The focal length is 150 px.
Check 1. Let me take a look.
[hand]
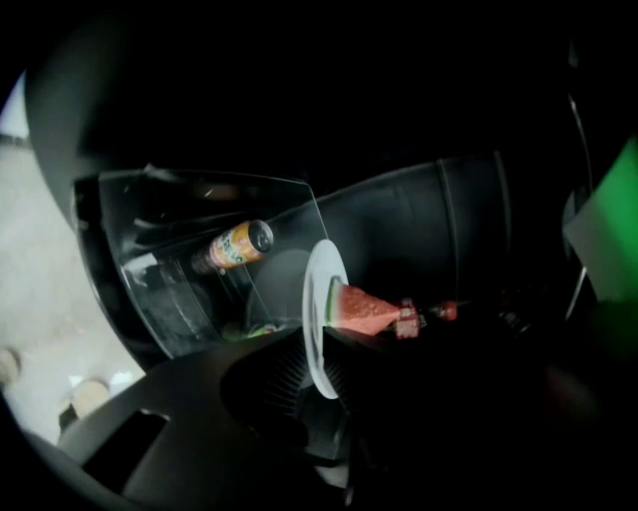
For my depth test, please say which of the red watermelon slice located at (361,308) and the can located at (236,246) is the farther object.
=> can
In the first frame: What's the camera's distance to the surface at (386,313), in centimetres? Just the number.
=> 13.3
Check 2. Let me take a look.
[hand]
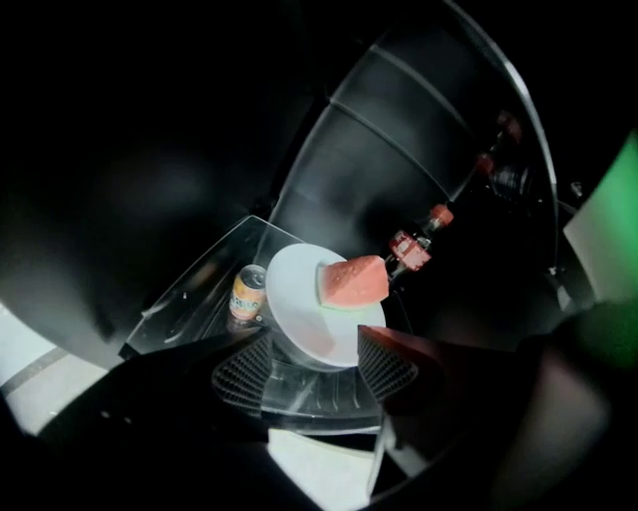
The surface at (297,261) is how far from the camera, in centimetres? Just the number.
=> 16.4
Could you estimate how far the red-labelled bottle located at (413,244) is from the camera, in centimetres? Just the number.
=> 18.3
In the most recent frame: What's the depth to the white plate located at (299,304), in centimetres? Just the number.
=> 13.2
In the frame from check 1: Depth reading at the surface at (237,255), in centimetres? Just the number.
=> 21.8
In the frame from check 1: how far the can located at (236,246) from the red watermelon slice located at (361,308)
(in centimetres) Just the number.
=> 19.4
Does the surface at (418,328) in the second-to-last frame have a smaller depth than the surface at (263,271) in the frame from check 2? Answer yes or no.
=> yes
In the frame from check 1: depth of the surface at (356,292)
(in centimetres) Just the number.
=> 15.4
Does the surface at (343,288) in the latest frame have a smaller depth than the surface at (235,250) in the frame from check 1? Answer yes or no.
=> yes
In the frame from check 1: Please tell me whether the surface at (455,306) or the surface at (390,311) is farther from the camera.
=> surface at (455,306)
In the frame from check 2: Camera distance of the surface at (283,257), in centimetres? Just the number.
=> 15.4
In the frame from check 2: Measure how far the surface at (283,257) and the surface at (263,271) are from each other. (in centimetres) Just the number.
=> 12.8
